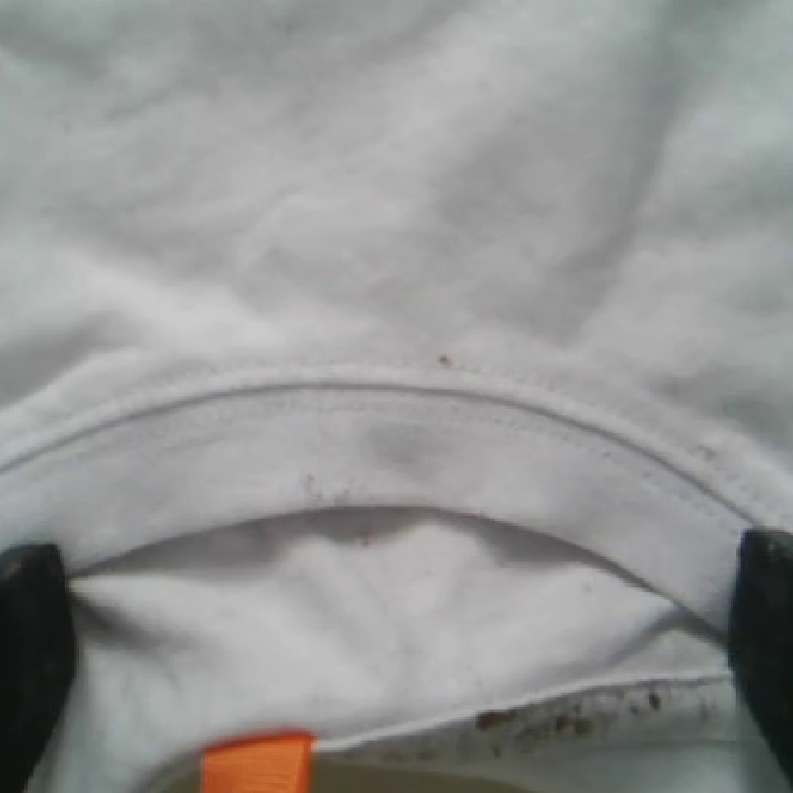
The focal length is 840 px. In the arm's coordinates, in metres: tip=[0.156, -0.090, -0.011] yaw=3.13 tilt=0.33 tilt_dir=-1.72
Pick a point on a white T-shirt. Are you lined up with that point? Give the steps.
White T-shirt: pixel (398, 343)
Spot straight below the gripper: (398, 593)
Error right in the picture: about 0.001 m
Error up in the picture: about 0.036 m
Picture right, in the arm's axes = (cos(yaw), sin(yaw)) = (cos(3.13), sin(3.13)) = (-1.000, 0.012)
Picture up, in the arm's axes = (-sin(yaw), cos(yaw)) = (-0.012, -1.000)
Move = error right * picture right + error up * picture up = 0.001 * (-1.000, 0.012) + 0.036 * (-0.012, -1.000) = (-0.001, -0.036) m
Goal = tip + move = (0.156, -0.090) + (-0.001, -0.036) = (0.155, -0.126) m
Distance to move = sqrt((-0.001)^2 + (-0.036)^2) = 0.036 m
Lined up (within 0.02 m)? 0.036 >= 0.02, so no
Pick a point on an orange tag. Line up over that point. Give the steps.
Orange tag: pixel (252, 778)
Spot straight below the gripper: (398, 593)
Error right in the picture: about -0.020 m
Error up in the picture: about -0.021 m
Picture right, in the arm's axes = (cos(yaw), sin(yaw)) = (cos(3.13), sin(3.13)) = (-1.000, 0.012)
Picture up, in the arm's axes = (-sin(yaw), cos(yaw)) = (-0.012, -1.000)
Move = error right * picture right + error up * picture up = -0.020 * (-1.000, 0.012) + (-0.021) * (-0.012, -1.000) = (0.020, 0.021) m
Goal = tip + move = (0.156, -0.090) + (0.020, 0.021) = (0.176, -0.069) m
Distance to move = sqrt(0.020^2 + 0.021^2) = 0.029 m
Lined up before moving (within 0.02 m)? 0.029 >= 0.02, so no
